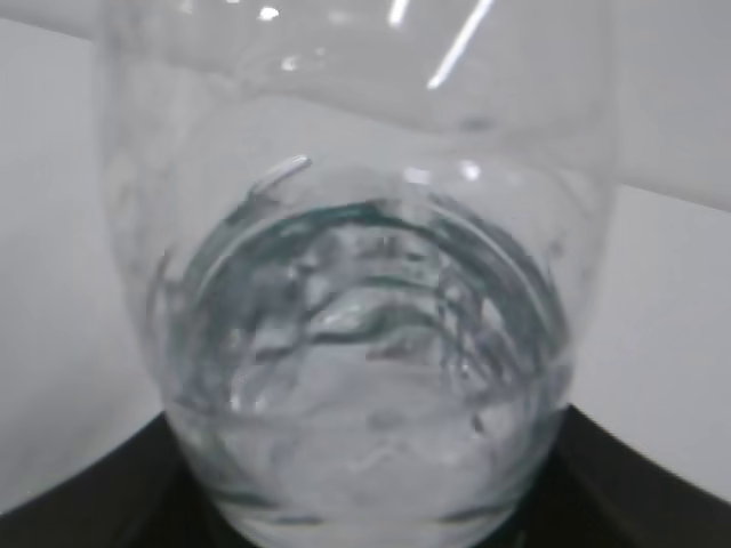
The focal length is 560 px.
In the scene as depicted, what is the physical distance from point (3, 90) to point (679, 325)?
57.2cm

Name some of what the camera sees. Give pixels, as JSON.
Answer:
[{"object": "clear bottle", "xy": [366, 263]}]

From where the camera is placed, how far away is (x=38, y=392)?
0.917 feet

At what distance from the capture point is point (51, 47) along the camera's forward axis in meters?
0.559

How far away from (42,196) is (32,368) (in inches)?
6.07

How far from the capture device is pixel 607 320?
0.372 m

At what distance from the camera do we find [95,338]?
309mm

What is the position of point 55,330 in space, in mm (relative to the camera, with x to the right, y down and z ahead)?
(-172, 42, 311)

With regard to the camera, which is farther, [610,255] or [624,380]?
[610,255]

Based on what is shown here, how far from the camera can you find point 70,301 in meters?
0.327

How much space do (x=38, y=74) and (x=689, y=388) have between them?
0.581 metres

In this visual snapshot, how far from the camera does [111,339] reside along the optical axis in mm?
310

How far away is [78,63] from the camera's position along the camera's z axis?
0.543 meters

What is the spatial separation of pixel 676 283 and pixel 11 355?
427mm

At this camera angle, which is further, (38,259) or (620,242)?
(620,242)

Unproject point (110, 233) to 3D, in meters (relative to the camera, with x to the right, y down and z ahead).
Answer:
(-0.170, -0.013, 0.372)

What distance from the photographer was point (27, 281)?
0.335 m
